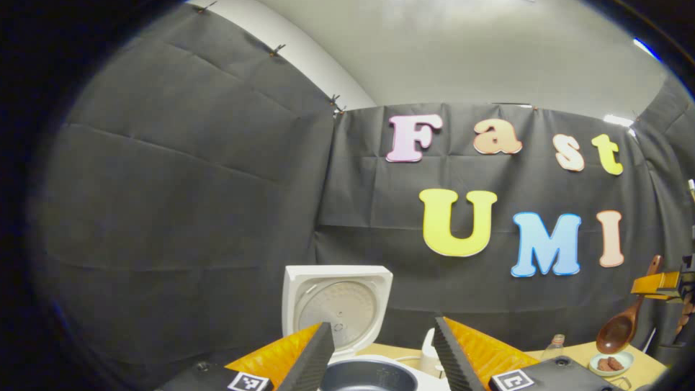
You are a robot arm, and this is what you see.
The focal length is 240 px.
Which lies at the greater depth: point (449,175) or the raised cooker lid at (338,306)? point (449,175)
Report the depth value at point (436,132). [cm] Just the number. 116.8
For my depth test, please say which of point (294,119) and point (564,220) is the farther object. point (294,119)
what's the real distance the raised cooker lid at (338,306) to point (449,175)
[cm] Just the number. 86.4
